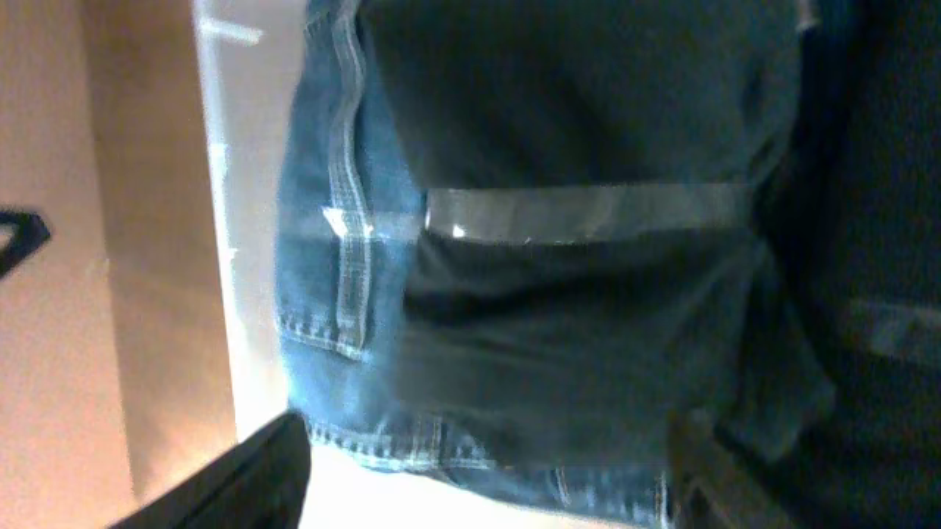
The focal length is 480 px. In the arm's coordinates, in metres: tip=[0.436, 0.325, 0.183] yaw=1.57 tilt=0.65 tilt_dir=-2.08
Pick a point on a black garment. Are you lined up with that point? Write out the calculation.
Black garment: pixel (569, 340)
Where the gripper would land if lowered straight down: (591, 345)
Error right in the picture ≈ -0.007 m
Error up in the picture ≈ 0.001 m
Picture right, in the arm's axes = (cos(yaw), sin(yaw)) = (cos(1.57), sin(1.57)) = (0.001, 1.000)
Picture up, in the arm's axes = (-sin(yaw), cos(yaw)) = (-1.000, 0.001)
Move = error right × picture right + error up × picture up = -0.007 × (0.001, 1.000) + 0.001 × (-1.000, 0.001) = (-0.001, -0.007) m
Goal = tip + move = (0.436, 0.325) + (-0.001, -0.007) = (0.435, 0.318) m
Length of the move = √((-0.001)² + (-0.007)²) = 0.007 m
Lined up (within 0.02 m)? 0.007 < 0.02, so yes
